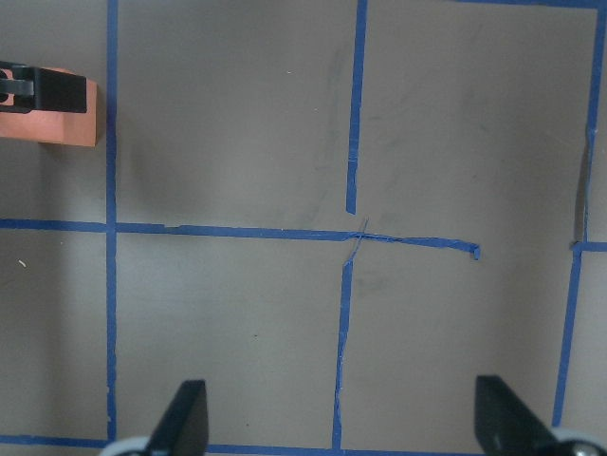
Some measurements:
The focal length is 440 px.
Q1. how much left or right till im lined up with the orange block located at (x=74, y=128)
Answer in mm.
A1. left by 223 mm

Q2. Find the gripper-frame vertical offset from the pointing axis to the orange block located at (x=74, y=128). Answer in mm.
A2. up by 123 mm

